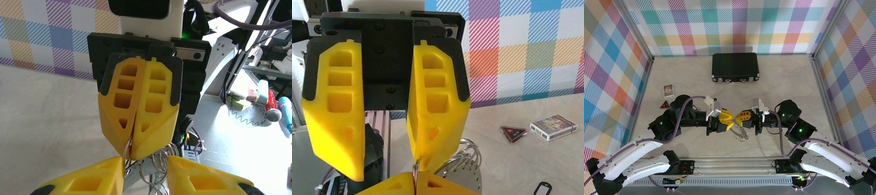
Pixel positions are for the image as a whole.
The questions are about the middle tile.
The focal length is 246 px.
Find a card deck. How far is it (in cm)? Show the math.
Location: (553, 126)
Edge pixels: (536, 133), (571, 121)
Span in the image = √((571 - 536)² + (133 - 121)²) = 37 px
Physical span ≈ 9.1 cm
Distance = focal length · physical span / span in the image = 246 · 9.1 / 37 = 60.5 cm
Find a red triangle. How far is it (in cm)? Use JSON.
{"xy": [514, 132], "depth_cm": 60.5}
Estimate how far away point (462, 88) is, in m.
0.119
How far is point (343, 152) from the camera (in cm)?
9.5
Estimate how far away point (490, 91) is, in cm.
78.7
